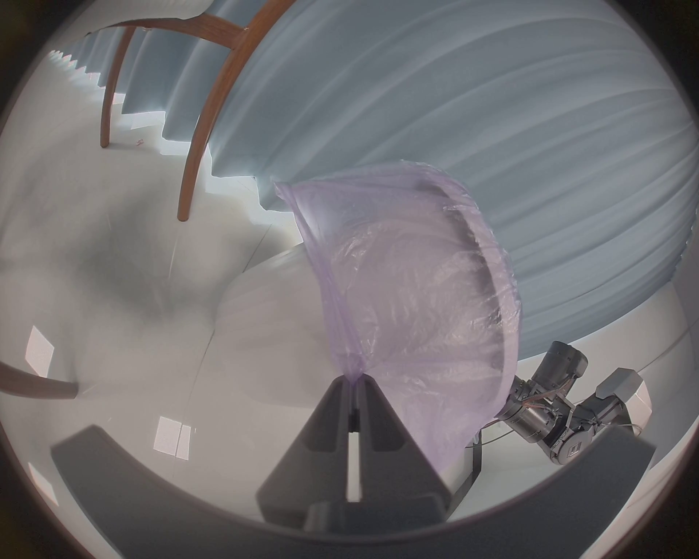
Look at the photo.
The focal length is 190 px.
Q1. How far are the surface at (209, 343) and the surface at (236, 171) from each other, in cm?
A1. 45.1 centimetres

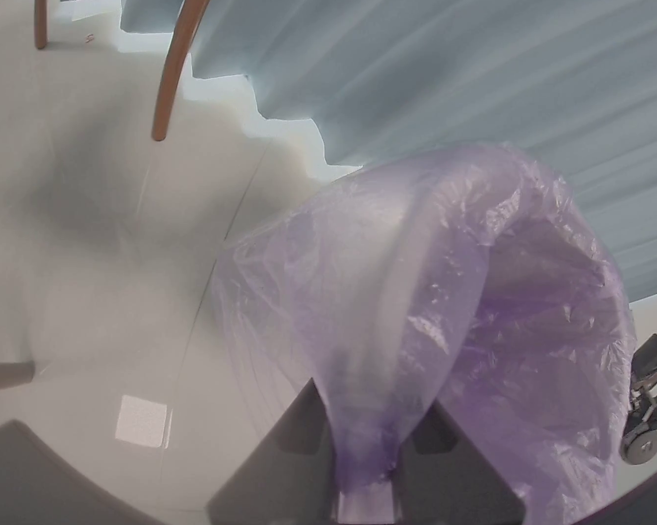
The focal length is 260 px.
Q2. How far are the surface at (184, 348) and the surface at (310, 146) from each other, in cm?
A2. 51.3 centimetres

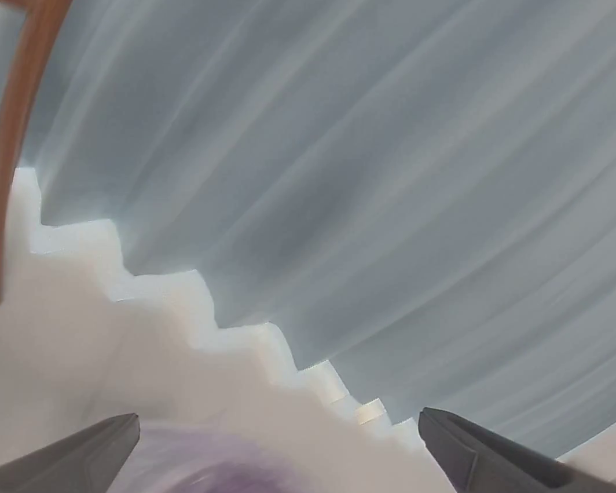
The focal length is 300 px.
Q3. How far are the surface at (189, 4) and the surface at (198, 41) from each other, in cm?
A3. 5.2 centimetres

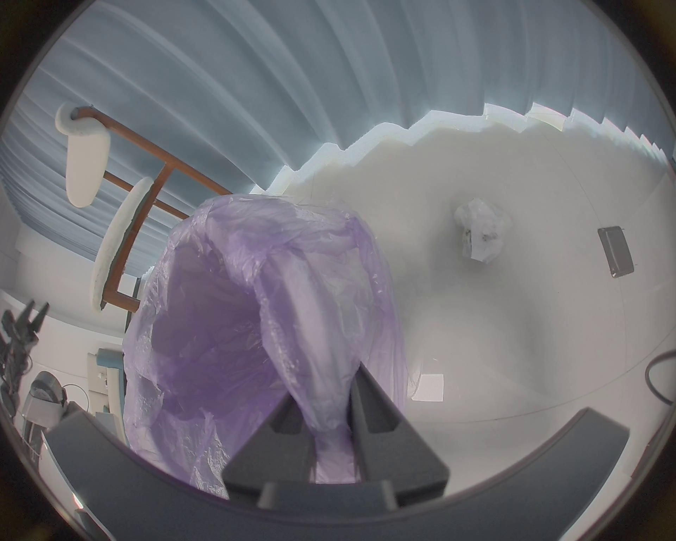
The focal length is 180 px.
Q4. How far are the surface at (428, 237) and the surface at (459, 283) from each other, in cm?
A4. 11.5 centimetres

